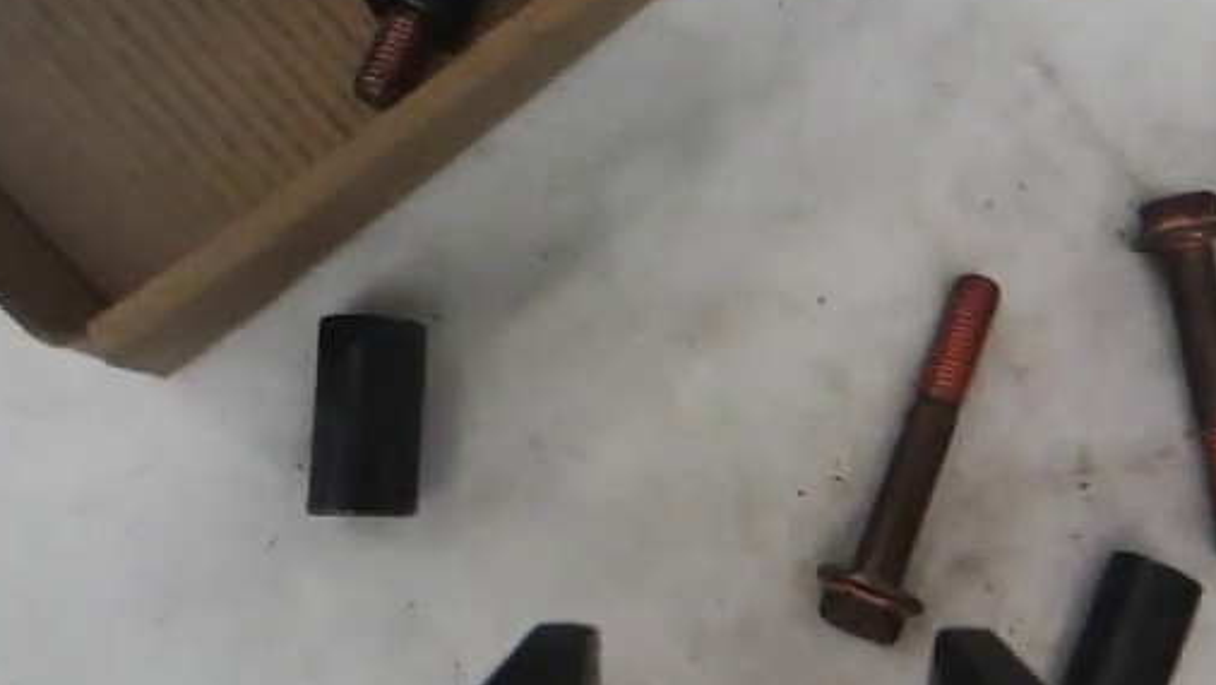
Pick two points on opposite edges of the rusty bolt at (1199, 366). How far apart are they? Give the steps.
Physical span ≈ 6.5 cm
Opposite edges: (1181, 196), (1215, 512)
Span in pixels = sqrt((1215 - 1181)^2 + (512 - 196)^2) = 318 px
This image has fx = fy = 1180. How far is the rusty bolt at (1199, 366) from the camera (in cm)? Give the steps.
Depth = focal length * physical span / span in pixels = 1180 * 6.5 / 318 = 24.1 cm
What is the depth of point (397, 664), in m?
0.21
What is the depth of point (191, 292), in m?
0.18
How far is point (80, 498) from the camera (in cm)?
20.3
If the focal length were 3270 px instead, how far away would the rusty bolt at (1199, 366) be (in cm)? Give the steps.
Depth = focal length * physical span / span in pixels = 3270 * 6.5 / 318 = 66.8 cm
